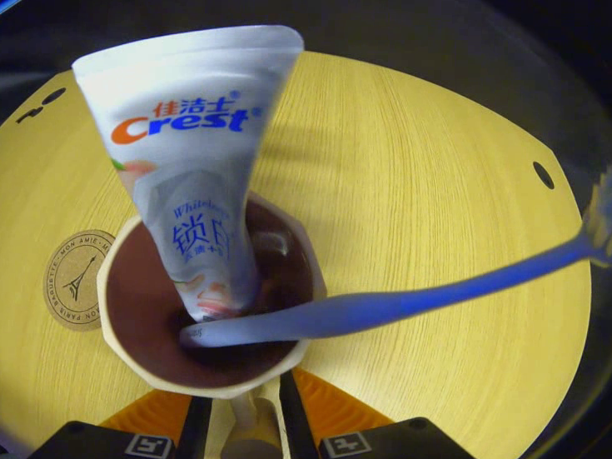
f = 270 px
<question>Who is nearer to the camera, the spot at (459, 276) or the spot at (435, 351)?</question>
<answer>the spot at (435, 351)</answer>
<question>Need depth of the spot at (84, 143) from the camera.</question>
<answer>approx. 20.1 centimeters</answer>
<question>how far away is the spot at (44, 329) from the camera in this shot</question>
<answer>approx. 12.3 centimeters</answer>
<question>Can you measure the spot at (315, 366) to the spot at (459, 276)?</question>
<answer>approx. 13.9 centimeters</answer>
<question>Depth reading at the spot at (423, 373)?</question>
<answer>approx. 15.8 centimeters</answer>
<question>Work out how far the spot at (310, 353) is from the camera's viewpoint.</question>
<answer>approx. 15.6 centimeters</answer>
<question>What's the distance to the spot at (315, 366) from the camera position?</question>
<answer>approx. 15.2 centimeters</answer>
